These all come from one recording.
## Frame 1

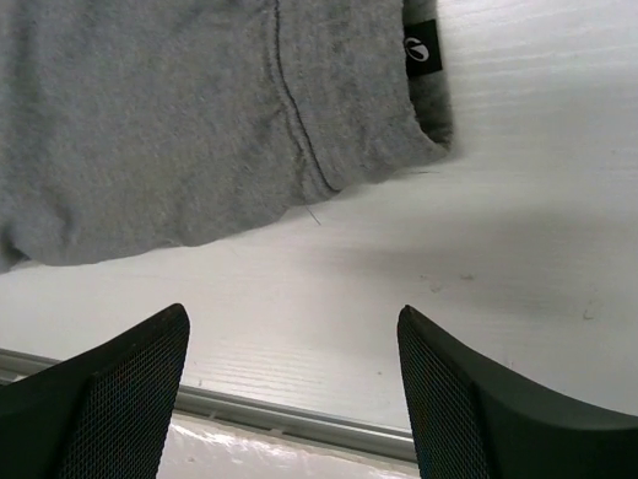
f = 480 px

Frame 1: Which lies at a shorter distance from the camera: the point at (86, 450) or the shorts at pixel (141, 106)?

point at (86, 450)

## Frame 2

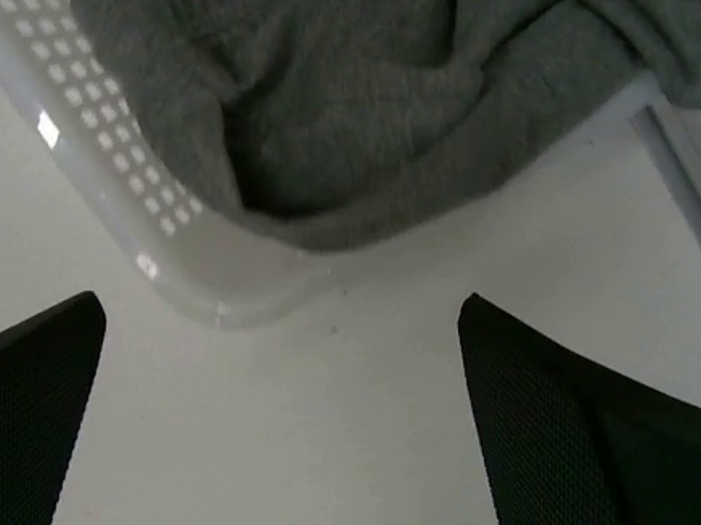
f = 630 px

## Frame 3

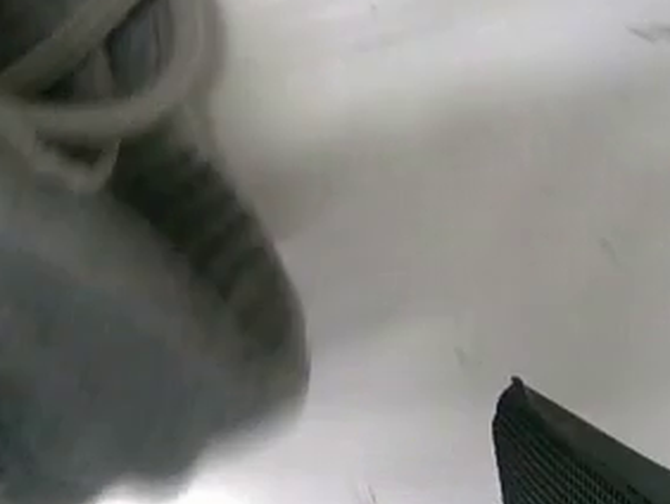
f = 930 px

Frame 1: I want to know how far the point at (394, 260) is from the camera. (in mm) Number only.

225

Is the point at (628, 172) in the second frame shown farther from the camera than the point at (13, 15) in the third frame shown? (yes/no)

yes

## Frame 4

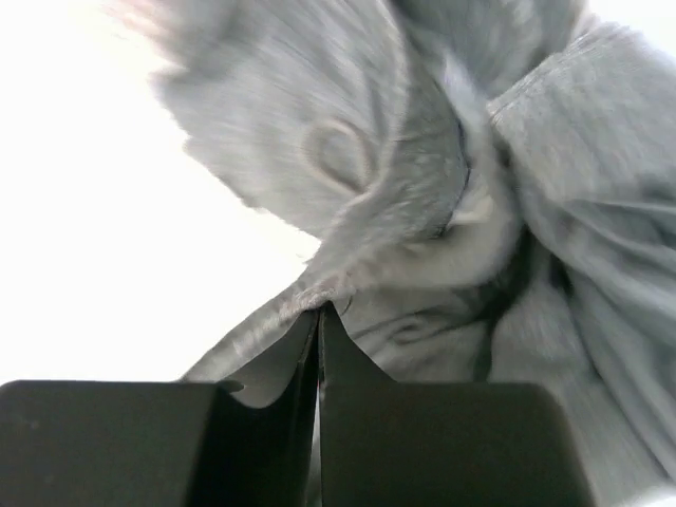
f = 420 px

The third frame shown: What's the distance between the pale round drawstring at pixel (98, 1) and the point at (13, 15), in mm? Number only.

14

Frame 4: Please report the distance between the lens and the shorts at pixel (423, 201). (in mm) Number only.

190

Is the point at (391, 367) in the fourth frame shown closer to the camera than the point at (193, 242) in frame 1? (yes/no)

yes

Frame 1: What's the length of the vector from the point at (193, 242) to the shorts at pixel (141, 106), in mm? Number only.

68

